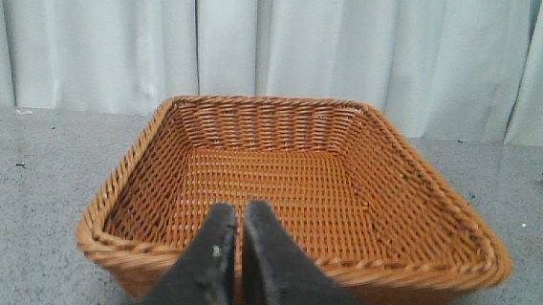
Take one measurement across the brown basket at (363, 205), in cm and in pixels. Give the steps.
Real span ≈ 24.2 cm
Edges: (104, 185), (483, 224)
Span in the image = √((483 - 104)² + (224 - 185)²) = 381 px
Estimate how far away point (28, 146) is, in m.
0.565
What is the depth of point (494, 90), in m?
0.625
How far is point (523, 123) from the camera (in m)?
0.647
